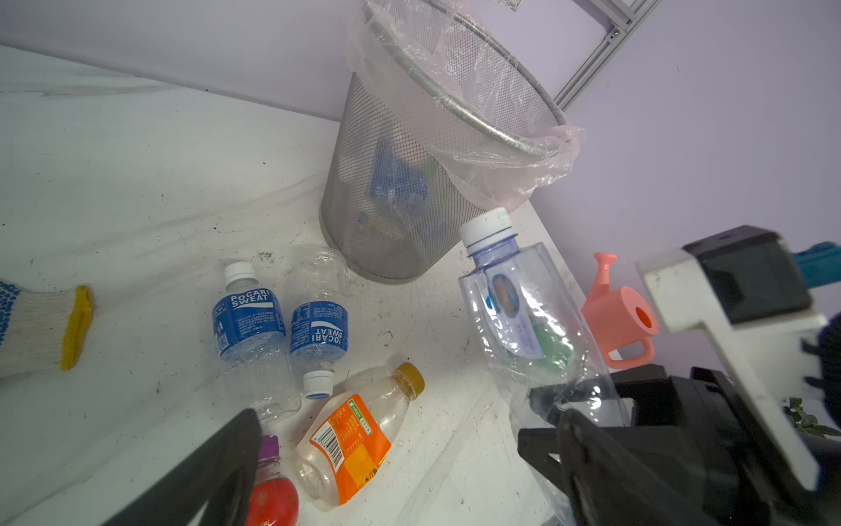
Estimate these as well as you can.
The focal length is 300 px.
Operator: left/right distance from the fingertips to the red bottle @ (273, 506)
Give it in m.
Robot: Looks like 0.111 meters to the left.
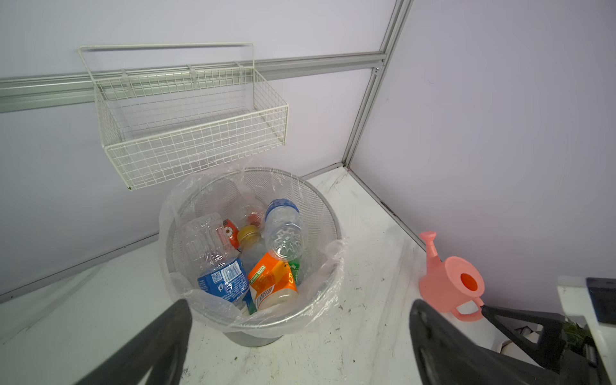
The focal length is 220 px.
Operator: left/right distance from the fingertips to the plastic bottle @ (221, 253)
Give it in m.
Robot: Looks like 0.131 meters to the left.
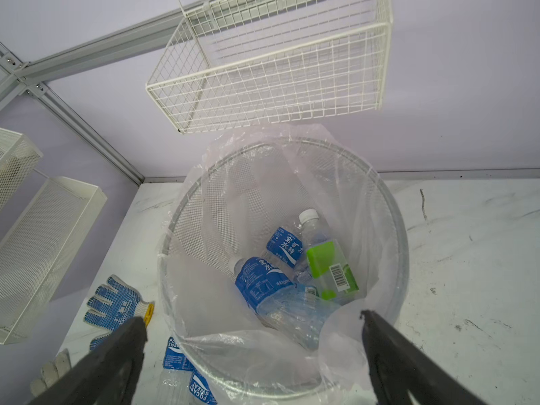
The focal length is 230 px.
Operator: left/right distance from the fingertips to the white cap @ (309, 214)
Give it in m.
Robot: Looks like 0.102 meters to the right.
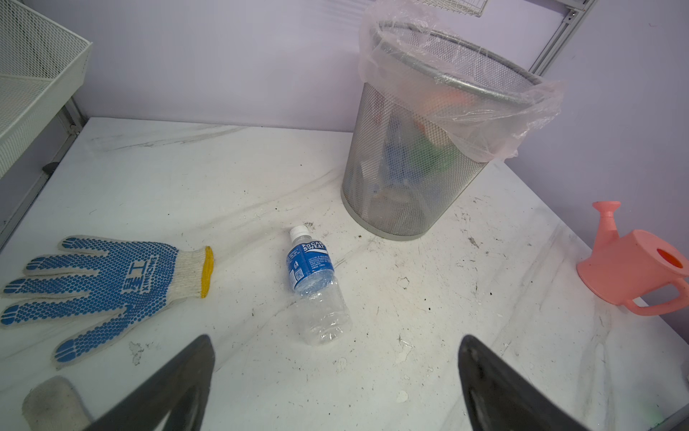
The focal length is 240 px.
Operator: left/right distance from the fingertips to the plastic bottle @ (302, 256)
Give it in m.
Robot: Looks like 0.047 meters to the left.
